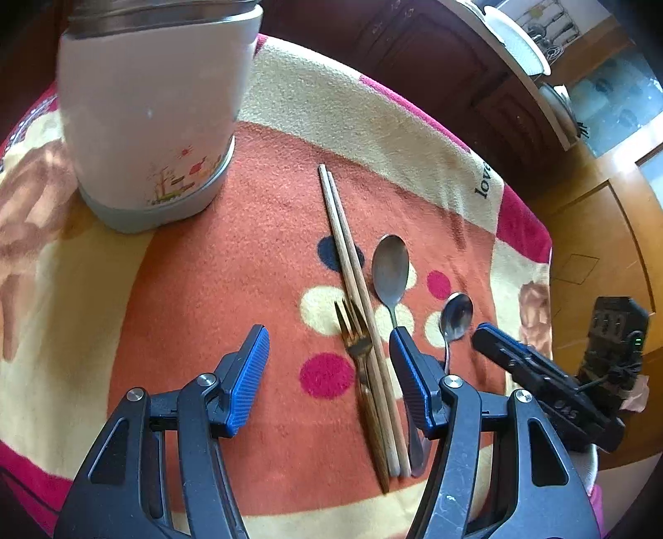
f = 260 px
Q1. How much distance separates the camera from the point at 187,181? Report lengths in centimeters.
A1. That's 10.4 centimeters.

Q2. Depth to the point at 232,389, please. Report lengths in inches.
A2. Looks like 3.0 inches.

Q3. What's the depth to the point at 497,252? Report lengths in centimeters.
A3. Looks like 29.0 centimeters.

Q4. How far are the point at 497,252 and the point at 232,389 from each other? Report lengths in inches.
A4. Approximately 13.5 inches.

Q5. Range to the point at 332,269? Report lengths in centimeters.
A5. Approximately 16.9 centimeters.

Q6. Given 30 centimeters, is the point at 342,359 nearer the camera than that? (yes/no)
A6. yes

